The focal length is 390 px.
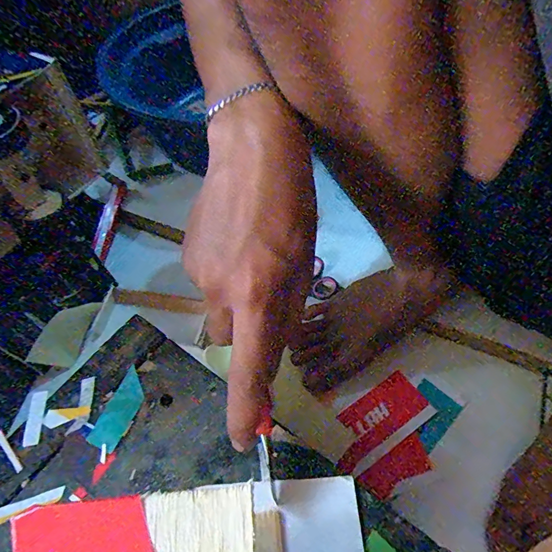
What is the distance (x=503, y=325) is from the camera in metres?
0.45

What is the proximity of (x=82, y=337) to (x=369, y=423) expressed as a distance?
14.00 inches

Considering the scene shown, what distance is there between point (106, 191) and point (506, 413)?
1.886 feet

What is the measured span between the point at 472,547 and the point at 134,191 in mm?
586

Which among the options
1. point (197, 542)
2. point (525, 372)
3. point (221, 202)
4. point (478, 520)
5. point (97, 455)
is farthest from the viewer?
point (525, 372)

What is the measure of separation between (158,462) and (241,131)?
197 mm

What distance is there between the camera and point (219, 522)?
0.10m

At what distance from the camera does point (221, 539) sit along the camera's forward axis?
95 mm

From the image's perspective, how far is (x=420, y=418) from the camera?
0.43 metres

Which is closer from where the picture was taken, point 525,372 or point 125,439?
point 125,439

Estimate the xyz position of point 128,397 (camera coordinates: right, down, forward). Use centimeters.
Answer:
(-9.5, 7.8, 25.2)

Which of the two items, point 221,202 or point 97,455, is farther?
point 97,455

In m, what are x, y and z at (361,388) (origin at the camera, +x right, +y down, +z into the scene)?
(0.098, 0.129, 0.448)

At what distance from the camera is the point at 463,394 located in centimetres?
44.2

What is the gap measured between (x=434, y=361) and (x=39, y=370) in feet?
1.49

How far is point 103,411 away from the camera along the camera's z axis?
0.811 ft

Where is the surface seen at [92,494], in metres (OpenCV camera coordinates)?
(-0.105, 0.125, 0.224)

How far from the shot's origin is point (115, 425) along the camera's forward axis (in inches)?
9.54

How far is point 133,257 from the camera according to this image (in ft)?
1.80

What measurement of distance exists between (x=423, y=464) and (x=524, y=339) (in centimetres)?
18.3

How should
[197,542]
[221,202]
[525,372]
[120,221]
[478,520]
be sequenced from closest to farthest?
[197,542] < [221,202] < [478,520] < [525,372] < [120,221]

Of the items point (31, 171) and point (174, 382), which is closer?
point (174, 382)

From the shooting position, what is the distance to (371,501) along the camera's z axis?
0.727 ft
